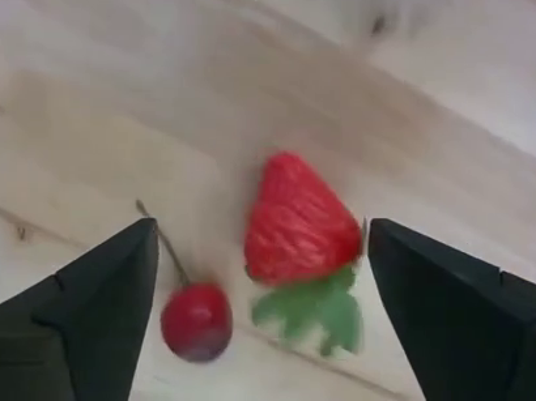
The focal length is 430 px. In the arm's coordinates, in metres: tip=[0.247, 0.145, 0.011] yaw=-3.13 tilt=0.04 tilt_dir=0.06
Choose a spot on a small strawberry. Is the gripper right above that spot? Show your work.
Small strawberry: pixel (305, 231)
Spot straight below the gripper: (274, 236)
Gap right in the picture ~ 0.007 m
Gap up in the picture ~ 0.003 m
Picture right, in the arm's axes = (cos(yaw), sin(yaw)) = (cos(-3.13), sin(-3.13)) = (-1.000, -0.012)
Picture up, in the arm's axes = (-sin(yaw), cos(yaw)) = (0.012, -1.000)
Move = gap right * picture right + gap up * picture up = 0.007 * (-1.000, -0.012) + 0.003 * (0.012, -1.000) = (-0.007, -0.003) m
Target = tip + move = (0.247, 0.145) + (-0.007, -0.003) = (0.240, 0.142) m
Length of the move = sqrt((-0.007)**2 + (-0.003)**2) = 0.008 m
Lined up (within 0.02 m)? 0.008 < 0.02, so yes
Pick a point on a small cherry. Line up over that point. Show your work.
Small cherry: pixel (198, 320)
Spot straight below the gripper: (274, 236)
Gap right in the picture ~ -0.021 m
Gap up in the picture ~ -0.030 m
Picture right, in the arm's axes = (cos(yaw), sin(yaw)) = (cos(-3.13), sin(-3.13)) = (-1.000, -0.012)
Picture up, in the arm's axes = (-sin(yaw), cos(yaw)) = (0.012, -1.000)
Move = gap right * picture right + gap up * picture up = -0.021 * (-1.000, -0.012) + (-0.030) * (0.012, -1.000) = (0.021, 0.030) m
Target = tip + move = (0.247, 0.145) + (0.021, 0.030) = (0.268, 0.175) m
Length of the move = sqrt(0.021**2 + 0.030**2) = 0.037 m
Lined up before moving (within 0.02 m)? 0.037 >= 0.02, so no
